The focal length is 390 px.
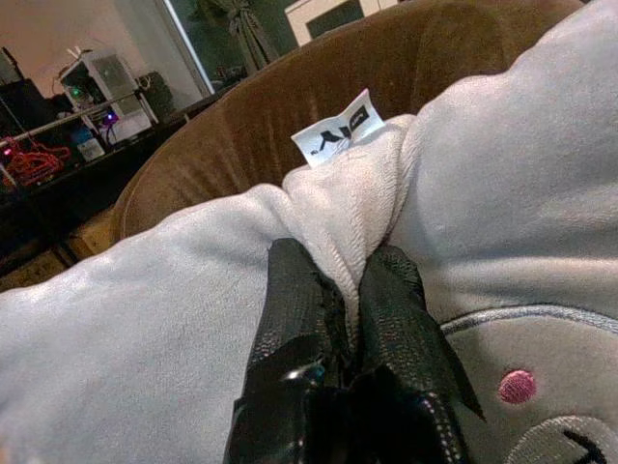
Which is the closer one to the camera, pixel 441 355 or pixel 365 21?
pixel 441 355

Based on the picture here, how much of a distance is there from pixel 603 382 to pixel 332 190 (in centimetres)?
7.4

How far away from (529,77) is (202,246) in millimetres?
94

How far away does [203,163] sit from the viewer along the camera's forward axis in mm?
778

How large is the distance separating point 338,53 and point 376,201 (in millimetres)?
631

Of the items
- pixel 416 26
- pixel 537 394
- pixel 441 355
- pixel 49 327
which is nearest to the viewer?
pixel 441 355

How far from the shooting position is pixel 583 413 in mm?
86

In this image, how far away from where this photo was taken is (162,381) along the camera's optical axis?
10.4 centimetres

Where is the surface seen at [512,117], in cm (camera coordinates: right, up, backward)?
(4.9, 2.6, -9.1)

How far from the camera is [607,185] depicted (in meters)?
0.08

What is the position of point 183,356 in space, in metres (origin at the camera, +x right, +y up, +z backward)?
(-0.033, -0.034, -0.104)

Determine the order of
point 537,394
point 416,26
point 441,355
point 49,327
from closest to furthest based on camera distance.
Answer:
point 441,355 → point 537,394 → point 49,327 → point 416,26

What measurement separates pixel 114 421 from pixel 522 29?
0.44 meters

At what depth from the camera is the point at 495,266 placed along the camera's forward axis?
0.09 m

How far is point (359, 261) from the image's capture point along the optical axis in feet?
0.27

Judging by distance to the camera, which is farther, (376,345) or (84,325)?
(84,325)

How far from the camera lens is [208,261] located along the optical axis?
11.0 centimetres

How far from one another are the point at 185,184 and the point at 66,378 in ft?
2.27

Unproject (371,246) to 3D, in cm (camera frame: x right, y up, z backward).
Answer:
(1.5, -0.4, -8.9)

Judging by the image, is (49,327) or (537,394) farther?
(49,327)

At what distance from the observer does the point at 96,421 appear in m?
0.11

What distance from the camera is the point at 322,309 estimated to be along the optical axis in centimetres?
6.6

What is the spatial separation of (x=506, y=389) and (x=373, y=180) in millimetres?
59
